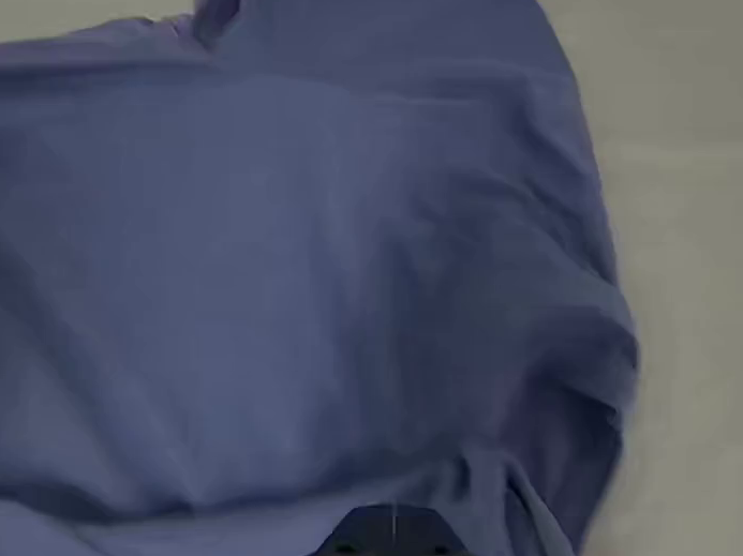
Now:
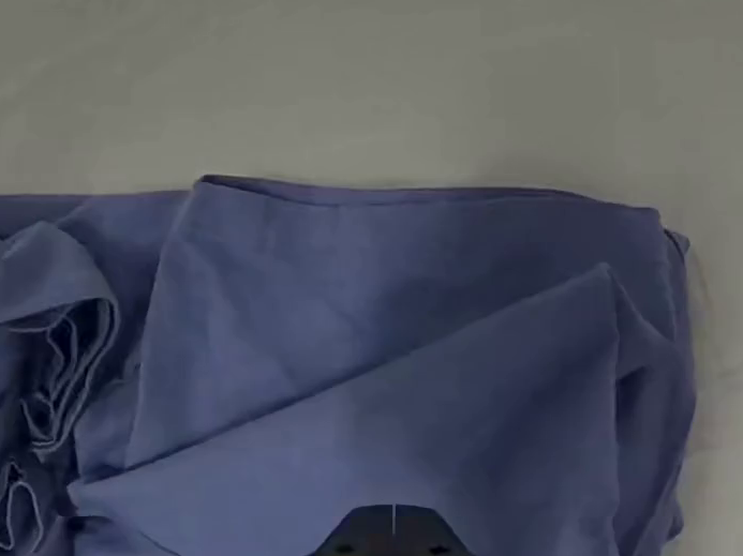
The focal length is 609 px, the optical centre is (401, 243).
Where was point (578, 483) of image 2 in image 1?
out of view
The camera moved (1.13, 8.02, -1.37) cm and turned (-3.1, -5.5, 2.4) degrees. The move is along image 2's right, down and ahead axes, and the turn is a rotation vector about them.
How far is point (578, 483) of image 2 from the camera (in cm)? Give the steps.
Same point in image 1: out of view, so can't triangulate
Estimated depth ≈ 14.5 cm
